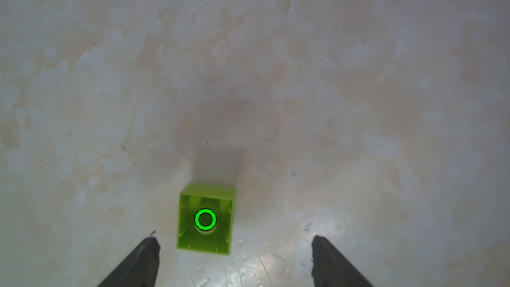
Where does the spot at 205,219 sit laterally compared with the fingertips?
Left 0.019m
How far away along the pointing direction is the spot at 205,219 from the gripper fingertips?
About 0.023m
